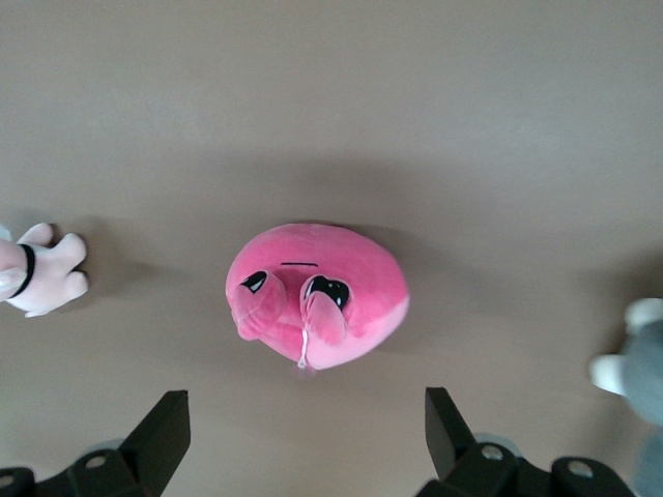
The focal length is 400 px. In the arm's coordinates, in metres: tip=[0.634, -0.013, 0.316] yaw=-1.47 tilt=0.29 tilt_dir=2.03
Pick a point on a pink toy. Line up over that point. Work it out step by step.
Pink toy: at (316, 295)
Where the gripper would land: (395, 243)
Offset right in the picture: about -0.040 m
Offset up in the picture: about -0.006 m
Picture right, in the arm's axes = (cos(yaw), sin(yaw)) = (cos(-1.47), sin(-1.47)) = (0.101, -0.995)
Picture up, in the arm's axes = (-sin(yaw), cos(yaw)) = (0.995, 0.101)
Move = offset right * picture right + offset up * picture up = -0.040 * (0.101, -0.995) + (-0.006) * (0.995, 0.101) = (-0.010, 0.039) m
Goal = tip + move = (0.634, -0.013) + (-0.010, 0.039) = (0.624, 0.026) m
Length of the move = sqrt((-0.010)^2 + 0.039^2) = 0.040 m
Already lined up (within 0.02 m)? 0.040 >= 0.02, so no
